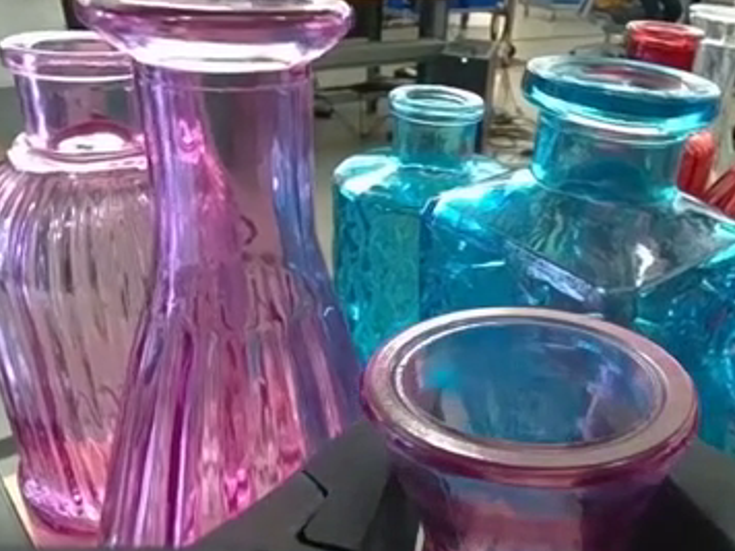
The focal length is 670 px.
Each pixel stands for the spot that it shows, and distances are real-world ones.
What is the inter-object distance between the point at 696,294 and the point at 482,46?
11.599 ft

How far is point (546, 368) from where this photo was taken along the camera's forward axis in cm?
9.2

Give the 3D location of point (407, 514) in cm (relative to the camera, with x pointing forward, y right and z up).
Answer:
(8.5, 0.5, -3.1)

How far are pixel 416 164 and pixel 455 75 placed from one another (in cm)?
331.0

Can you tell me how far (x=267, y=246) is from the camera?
106mm

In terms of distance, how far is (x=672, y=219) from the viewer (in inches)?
5.81

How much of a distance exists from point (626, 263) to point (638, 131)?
0.03m

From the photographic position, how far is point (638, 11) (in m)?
4.75

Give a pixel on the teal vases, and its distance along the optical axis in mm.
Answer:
(616, 236), 144 mm

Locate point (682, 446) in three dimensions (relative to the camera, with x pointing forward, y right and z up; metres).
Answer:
(0.072, 0.036, -0.020)

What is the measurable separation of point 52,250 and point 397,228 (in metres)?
0.09

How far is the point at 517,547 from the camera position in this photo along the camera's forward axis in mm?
71

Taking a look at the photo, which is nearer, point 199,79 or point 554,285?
point 199,79

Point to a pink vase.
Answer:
[529, 442]

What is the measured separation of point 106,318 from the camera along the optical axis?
15.7 centimetres

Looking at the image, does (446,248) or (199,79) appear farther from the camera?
(446,248)

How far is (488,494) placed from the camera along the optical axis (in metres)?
0.07

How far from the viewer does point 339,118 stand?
3616 mm

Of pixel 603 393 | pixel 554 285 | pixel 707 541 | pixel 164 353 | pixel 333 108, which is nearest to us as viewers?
pixel 707 541
